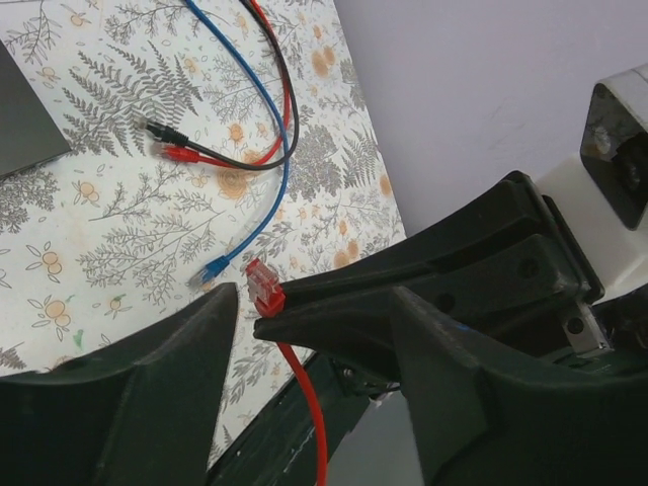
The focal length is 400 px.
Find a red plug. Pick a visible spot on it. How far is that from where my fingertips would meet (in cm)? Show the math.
Where the fingertips would meet: at (312, 294), depth ≈ 14.9 cm
Red plug: at (264, 288), depth ≈ 15.6 cm
Ahead = object depth − fingertip depth = 15.6 − 14.9 = 0.7 cm
Right of the fingertips ≈ -1.9 cm
Down from the fingertips ≈ -0.2 cm
Total distance = √(ahead² + right² + down²) = √(0.7² + (-1.9)² + (-0.2)²) = 2.0 cm
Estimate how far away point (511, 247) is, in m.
0.147
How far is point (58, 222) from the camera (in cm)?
29.0
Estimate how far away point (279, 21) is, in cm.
53.6
